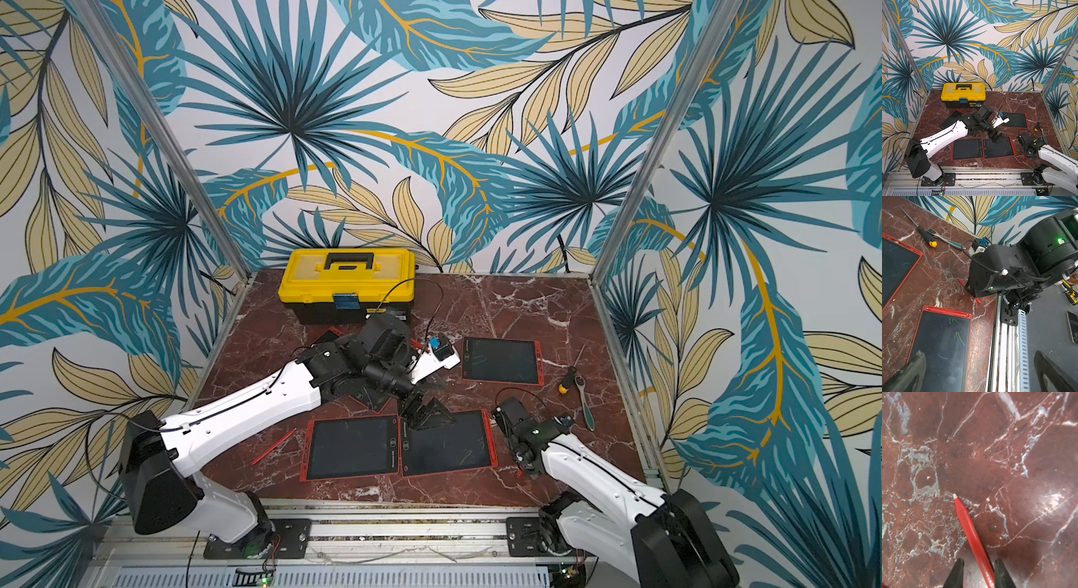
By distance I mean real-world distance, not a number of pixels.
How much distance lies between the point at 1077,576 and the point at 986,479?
0.097 meters

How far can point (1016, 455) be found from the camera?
0.098m

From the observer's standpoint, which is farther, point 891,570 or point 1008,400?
point 891,570

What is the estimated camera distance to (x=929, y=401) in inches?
4.14

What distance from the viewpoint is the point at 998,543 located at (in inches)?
4.10

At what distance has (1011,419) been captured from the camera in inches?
3.81

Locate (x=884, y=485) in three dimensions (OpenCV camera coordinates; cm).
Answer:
(-8.8, -0.4, 11.7)

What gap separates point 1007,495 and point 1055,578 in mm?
71

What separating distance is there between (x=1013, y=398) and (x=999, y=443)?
0.103 ft

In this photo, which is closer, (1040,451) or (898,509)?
(1040,451)

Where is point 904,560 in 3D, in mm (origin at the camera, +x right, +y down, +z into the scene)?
(-71, 62, 118)

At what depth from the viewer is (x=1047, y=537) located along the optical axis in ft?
0.322

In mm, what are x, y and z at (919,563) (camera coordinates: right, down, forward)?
(-55, 63, 116)

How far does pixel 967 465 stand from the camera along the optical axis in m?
0.104

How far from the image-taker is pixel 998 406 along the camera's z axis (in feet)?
0.320

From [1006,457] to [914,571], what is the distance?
127mm

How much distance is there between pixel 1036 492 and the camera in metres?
0.097

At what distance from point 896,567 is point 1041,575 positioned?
0.130m

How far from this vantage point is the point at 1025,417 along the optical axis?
0.095 metres

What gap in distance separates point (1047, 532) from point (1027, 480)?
0.133ft
